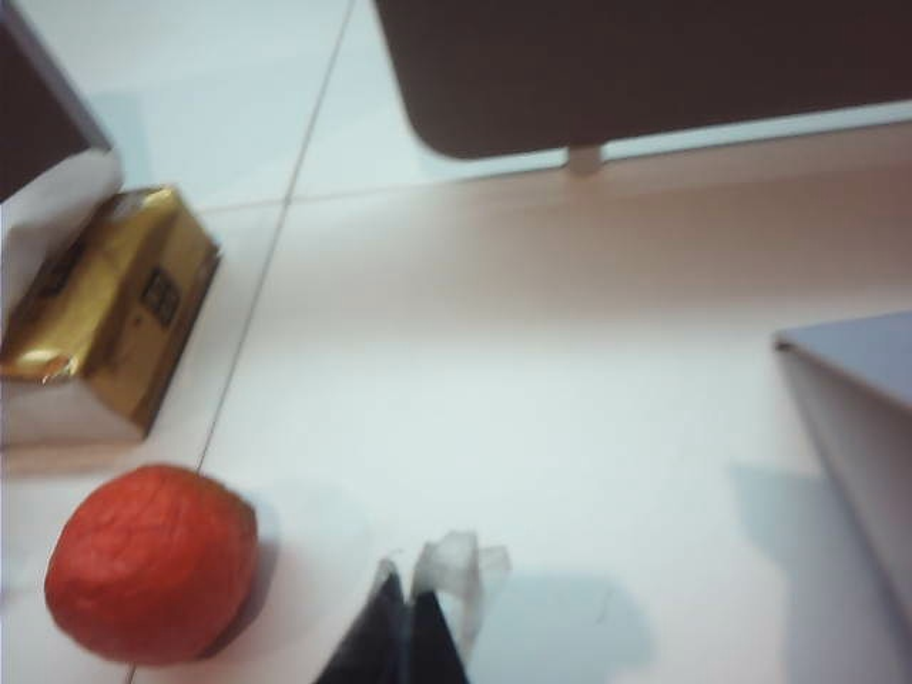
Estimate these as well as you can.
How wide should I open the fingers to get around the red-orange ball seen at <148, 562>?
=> approx. 7.1cm
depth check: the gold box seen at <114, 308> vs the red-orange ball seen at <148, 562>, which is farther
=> the gold box
